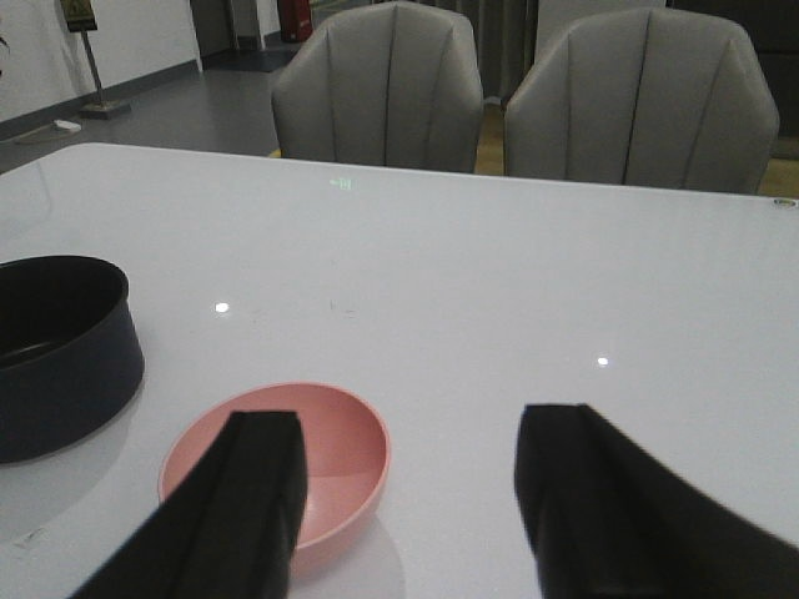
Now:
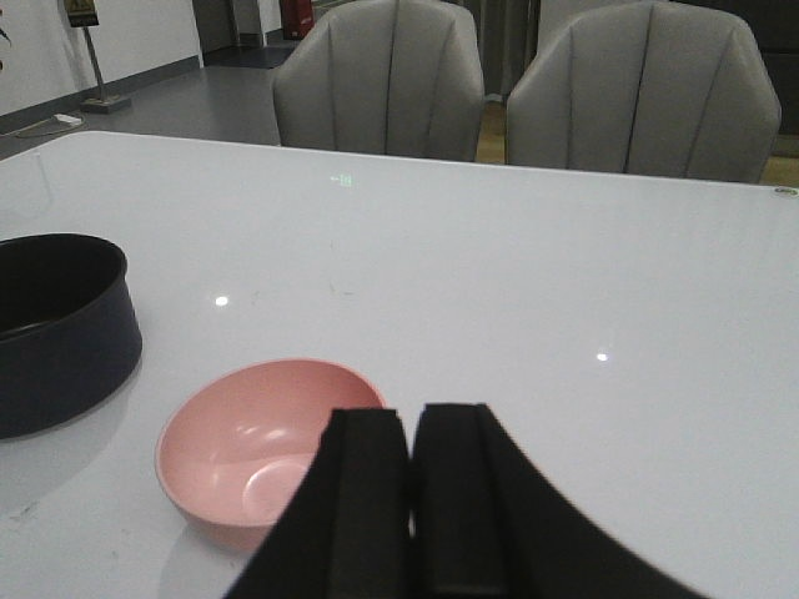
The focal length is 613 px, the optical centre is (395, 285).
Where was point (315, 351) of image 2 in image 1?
[316, 370]
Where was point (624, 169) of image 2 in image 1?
[623, 177]
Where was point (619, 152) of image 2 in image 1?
[618, 160]
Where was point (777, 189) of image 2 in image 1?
[775, 200]
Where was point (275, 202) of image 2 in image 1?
[275, 216]
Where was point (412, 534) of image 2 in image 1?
on the gripper
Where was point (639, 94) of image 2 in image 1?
[638, 101]
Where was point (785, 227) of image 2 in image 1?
[785, 239]
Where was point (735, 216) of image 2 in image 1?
[735, 228]
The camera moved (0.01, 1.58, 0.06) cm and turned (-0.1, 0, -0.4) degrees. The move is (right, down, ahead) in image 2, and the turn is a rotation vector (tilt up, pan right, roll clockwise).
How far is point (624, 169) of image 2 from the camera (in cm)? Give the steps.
Match in image 1: (623, 177)
Lens distortion: small
Without the rotation = (623, 177) rotated by (0.1, 0, 0.4) degrees = (624, 177)
Disparity in y = 177 - 169 = 8 px, too small to triangulate
Estimated depth ≈ 127.2 cm
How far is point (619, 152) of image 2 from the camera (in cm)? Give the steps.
Match in image 1: (618, 160)
Lens distortion: small
Without the rotation = (618, 160) rotated by (0.1, 0, 0.4) degrees = (619, 160)
Disparity in y = 160 - 152 = 8 px, too small to triangulate
Estimated depth ≈ 126.2 cm
